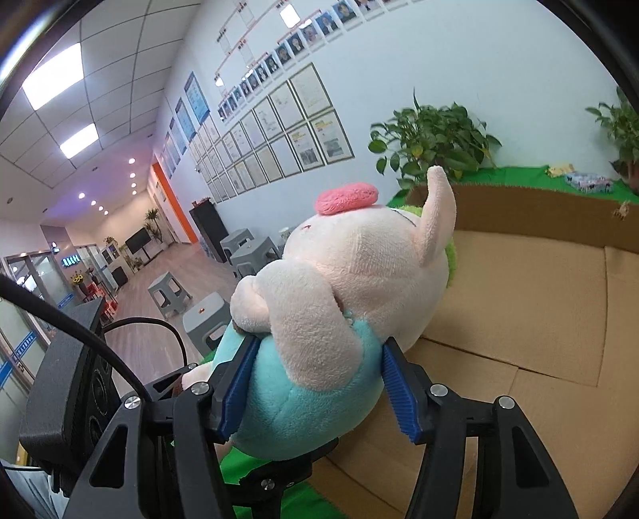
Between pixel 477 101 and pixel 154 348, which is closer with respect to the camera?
pixel 477 101

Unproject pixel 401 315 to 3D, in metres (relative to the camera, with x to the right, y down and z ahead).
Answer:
(0.039, 0.019, 0.110)

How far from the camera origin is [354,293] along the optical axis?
10.1 centimetres

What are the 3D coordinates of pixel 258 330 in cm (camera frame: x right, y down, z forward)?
(-2.6, 2.3, 9.9)

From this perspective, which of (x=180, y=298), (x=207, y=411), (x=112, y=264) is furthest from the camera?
(x=112, y=264)

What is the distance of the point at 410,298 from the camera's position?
11.1 cm

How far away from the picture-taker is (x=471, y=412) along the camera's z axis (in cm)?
6.2

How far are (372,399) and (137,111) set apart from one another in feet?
18.819

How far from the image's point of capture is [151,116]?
3.506 metres

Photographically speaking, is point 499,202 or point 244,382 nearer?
point 244,382

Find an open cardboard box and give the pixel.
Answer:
(539, 319)

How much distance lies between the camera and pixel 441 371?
0.224m

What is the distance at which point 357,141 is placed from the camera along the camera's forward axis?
1.295 m

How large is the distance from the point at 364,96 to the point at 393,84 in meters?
0.192

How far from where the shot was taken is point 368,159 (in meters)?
1.337

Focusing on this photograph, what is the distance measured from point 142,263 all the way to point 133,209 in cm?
186.9

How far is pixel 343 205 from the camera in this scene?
11.9 centimetres

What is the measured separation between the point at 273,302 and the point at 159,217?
835.6 centimetres
